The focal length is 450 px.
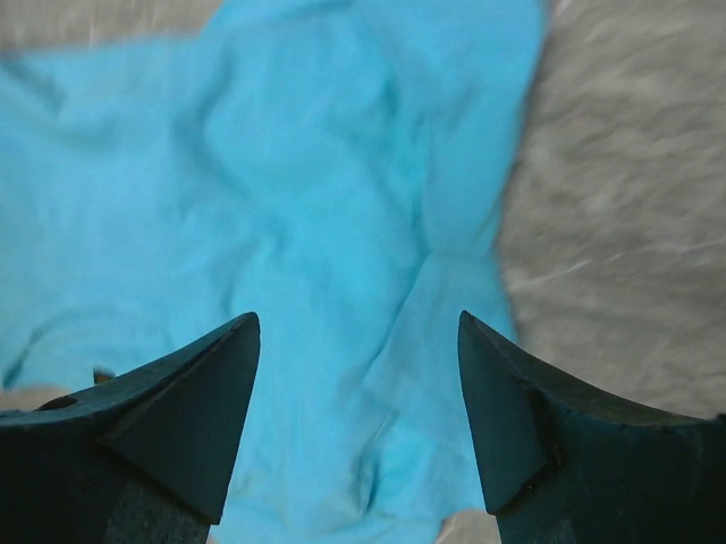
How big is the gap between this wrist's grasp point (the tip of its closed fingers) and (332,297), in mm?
107

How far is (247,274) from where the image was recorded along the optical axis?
0.261m

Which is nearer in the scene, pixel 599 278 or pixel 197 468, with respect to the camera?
pixel 197 468

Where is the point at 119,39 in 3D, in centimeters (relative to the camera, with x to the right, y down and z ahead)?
(-14.0, -12.8, 24.5)

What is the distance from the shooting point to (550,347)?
24.1cm

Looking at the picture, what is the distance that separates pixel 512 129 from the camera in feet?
0.723

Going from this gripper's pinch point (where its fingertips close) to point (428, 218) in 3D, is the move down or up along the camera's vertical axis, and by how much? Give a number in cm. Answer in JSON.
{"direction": "up", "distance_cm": 4.5}

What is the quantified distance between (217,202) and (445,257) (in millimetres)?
133

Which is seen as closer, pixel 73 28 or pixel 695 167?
pixel 695 167

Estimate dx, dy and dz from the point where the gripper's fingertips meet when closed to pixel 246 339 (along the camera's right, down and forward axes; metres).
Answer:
(-0.032, 0.003, -0.015)

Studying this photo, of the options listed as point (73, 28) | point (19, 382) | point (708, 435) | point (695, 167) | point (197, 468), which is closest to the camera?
point (708, 435)

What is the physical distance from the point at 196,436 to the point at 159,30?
0.233 meters

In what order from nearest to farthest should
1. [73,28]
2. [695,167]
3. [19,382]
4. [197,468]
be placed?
[197,468] → [695,167] → [73,28] → [19,382]

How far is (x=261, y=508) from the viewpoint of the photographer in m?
0.291

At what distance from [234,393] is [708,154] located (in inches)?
9.17

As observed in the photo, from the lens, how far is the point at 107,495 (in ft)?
0.216

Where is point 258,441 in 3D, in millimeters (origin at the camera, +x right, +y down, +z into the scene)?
(-73, 110, 284)

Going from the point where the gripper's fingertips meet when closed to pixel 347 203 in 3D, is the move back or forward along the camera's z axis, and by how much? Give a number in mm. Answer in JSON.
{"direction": "forward", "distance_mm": 92}

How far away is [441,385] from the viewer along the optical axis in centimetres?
25.5

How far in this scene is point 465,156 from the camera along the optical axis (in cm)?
22.5

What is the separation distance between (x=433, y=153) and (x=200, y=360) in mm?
163

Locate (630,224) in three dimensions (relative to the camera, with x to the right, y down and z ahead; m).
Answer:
(0.129, -0.022, 0.221)

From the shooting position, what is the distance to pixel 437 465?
266 millimetres

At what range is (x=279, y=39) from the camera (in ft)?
0.754

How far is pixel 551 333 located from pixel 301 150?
16.7 centimetres

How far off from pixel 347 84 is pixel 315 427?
0.649 feet

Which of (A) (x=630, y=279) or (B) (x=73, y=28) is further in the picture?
(B) (x=73, y=28)
